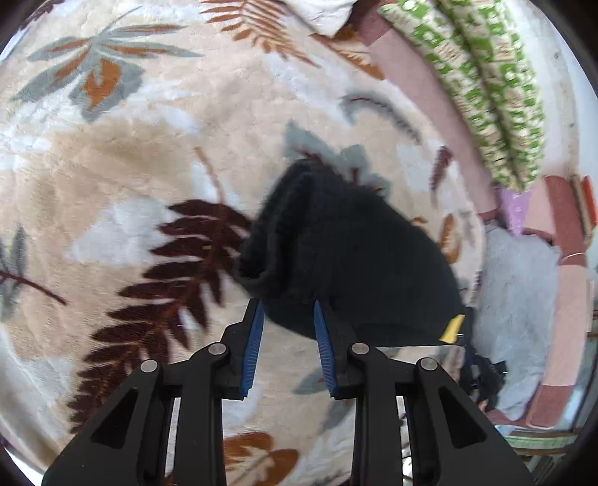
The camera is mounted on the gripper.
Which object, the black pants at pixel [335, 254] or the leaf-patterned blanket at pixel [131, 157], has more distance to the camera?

It would be the black pants.

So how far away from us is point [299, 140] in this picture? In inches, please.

Depth: 7.2 inches.

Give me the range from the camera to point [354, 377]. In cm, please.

Roughly 6.4 centimetres.

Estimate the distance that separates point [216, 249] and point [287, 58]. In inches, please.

It's about 8.2 inches.

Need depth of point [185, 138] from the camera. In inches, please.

It's roughly 4.9 inches from the lens.

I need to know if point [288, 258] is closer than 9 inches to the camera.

yes

